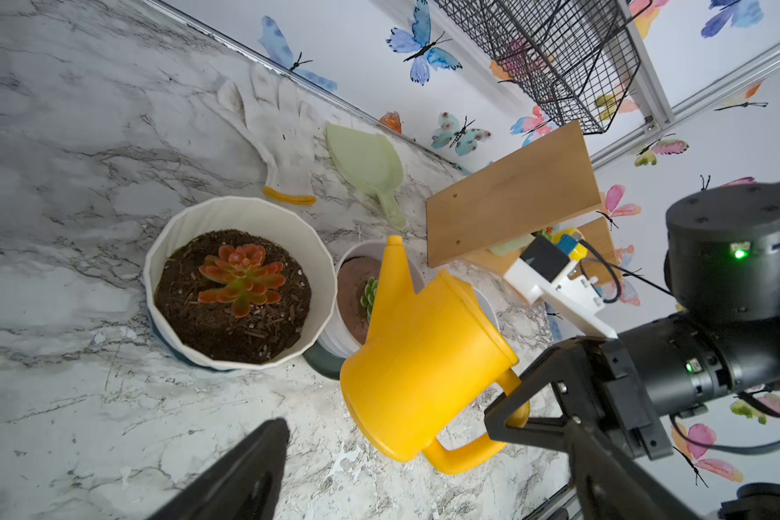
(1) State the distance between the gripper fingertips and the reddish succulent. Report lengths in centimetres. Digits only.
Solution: 23.0
